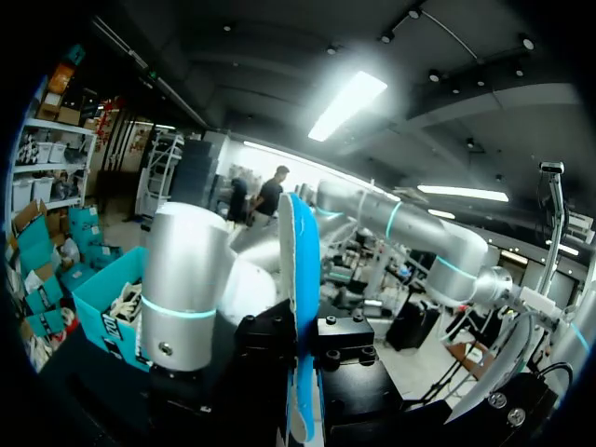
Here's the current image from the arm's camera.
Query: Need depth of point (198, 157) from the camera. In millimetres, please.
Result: Around 1538 mm.
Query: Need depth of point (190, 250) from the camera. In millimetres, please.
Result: Around 171 mm.
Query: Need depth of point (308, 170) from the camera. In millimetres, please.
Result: Around 4893 mm.
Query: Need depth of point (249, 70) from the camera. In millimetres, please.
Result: Around 2307 mm.
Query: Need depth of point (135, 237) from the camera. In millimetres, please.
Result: Around 2200 mm.
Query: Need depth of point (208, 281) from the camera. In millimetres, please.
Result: Around 185 mm.
